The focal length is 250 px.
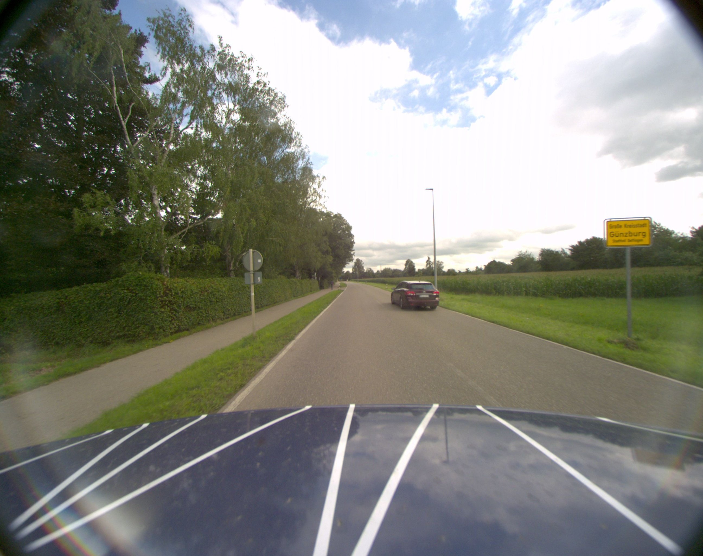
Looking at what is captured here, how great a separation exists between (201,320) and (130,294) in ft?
10.0

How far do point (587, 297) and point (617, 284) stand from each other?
2.56m

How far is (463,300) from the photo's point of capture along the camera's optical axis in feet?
58.7

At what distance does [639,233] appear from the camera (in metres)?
5.56

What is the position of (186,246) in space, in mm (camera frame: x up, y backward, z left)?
(2075, -14910, 10029)

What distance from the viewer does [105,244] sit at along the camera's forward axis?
12.4 m

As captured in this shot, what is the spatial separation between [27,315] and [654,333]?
69.8ft

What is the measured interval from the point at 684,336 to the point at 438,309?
21.0 ft

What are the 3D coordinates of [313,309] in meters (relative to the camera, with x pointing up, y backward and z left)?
(-1.60, -13.54, 2.19)

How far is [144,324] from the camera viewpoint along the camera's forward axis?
29.6 ft

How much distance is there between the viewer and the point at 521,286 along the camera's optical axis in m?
21.9

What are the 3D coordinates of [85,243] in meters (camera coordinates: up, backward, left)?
(1.69, -11.18, 12.11)

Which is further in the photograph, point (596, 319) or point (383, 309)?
point (383, 309)

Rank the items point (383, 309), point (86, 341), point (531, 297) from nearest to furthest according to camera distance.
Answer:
point (86, 341)
point (383, 309)
point (531, 297)

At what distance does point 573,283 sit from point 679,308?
20.0 ft

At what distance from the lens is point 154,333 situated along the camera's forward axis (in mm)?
9063

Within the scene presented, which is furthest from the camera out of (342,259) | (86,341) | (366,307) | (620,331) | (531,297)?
(342,259)

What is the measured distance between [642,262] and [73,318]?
3218 inches

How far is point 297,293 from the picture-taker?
31.7 meters

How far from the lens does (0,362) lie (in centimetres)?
919

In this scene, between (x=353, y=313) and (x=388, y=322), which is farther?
(x=353, y=313)

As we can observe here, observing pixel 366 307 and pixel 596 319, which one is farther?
pixel 366 307

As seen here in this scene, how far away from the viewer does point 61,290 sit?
37.0 ft
